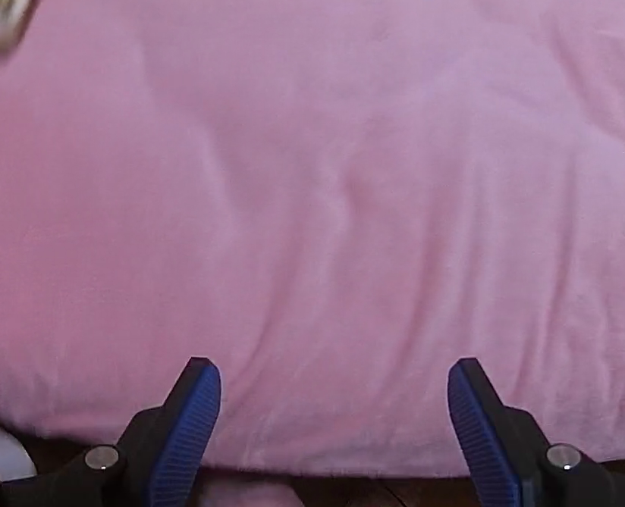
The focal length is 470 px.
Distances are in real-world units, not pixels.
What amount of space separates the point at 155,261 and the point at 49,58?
0.993 feet

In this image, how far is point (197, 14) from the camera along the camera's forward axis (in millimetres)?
480

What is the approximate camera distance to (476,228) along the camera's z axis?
41.3cm

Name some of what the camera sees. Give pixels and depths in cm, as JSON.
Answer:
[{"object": "pink bed", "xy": [350, 139], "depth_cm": 43.7}]

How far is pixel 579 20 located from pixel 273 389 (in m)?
0.595

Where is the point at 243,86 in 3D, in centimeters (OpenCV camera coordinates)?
(-7.1, -17.0, 45.2)

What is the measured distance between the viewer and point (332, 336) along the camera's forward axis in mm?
388

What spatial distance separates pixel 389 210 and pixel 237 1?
12.22 inches

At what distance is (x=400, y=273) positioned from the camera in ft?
1.314

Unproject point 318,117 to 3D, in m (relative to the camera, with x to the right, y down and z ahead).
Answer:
(0.005, -0.132, 0.444)

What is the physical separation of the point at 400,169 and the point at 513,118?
0.147m

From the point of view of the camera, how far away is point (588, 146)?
44.4 centimetres

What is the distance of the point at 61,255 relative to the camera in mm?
398

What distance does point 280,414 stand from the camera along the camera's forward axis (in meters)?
0.386

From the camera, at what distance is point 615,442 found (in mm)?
390
